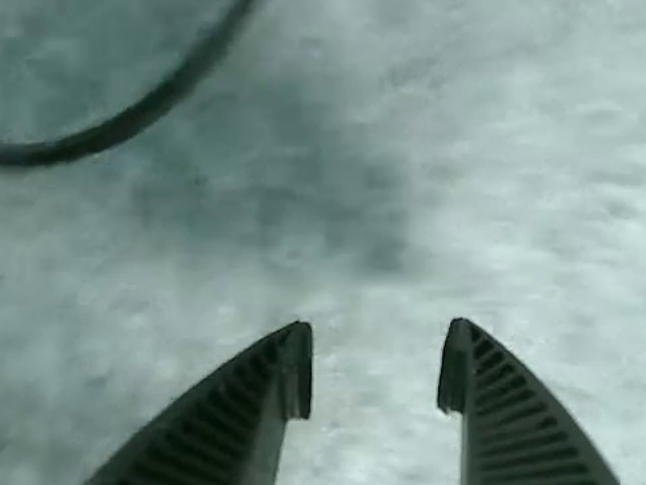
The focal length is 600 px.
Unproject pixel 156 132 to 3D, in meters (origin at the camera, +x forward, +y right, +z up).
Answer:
(0.140, -0.038, 0.025)

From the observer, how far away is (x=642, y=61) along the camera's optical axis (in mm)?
136

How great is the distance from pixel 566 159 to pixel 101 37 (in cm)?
11.0

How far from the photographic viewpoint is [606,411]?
0.152 m

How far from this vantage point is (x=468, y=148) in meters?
0.140

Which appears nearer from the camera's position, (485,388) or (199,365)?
(485,388)

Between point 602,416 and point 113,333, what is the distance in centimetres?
12.4

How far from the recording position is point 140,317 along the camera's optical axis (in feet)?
0.483

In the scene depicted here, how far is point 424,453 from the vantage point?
153 mm

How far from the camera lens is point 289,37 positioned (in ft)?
0.446

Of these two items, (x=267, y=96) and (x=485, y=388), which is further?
(x=267, y=96)

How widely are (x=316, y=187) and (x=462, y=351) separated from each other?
2.05 inches

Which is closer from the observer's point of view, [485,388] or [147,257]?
[485,388]

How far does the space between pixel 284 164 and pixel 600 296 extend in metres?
0.084

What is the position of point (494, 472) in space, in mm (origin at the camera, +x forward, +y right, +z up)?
(86, 25, -33)

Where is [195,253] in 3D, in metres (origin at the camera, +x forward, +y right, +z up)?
(0.145, -0.030, -0.003)

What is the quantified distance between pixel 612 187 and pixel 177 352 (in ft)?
0.368

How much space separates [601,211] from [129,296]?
115 millimetres

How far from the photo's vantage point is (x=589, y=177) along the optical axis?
0.462 ft

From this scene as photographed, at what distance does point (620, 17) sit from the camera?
13.5 centimetres

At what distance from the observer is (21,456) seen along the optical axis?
0.500 ft
